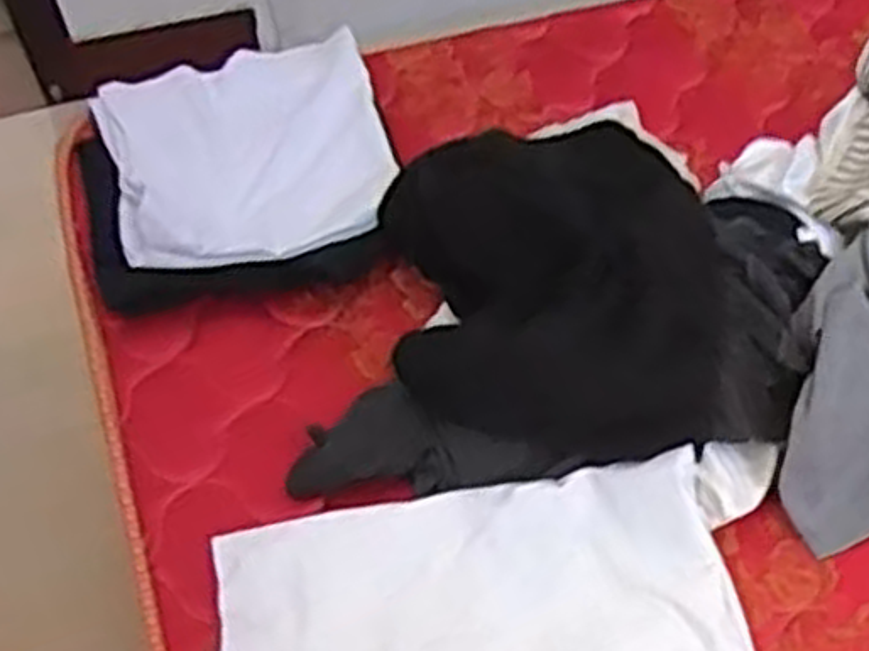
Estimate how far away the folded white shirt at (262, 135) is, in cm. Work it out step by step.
Endpoints: (119, 228), (398, 162)
Physical size ≈ 24.9 cm
Apparent size = sqrt((398 - 119)^2 + (228 - 162)^2) = 287 px
Focal length ≈ 1150 px
Depth = focal length * physical size / apparent size = 1150 * 24.9 / 287 = 99.8 cm
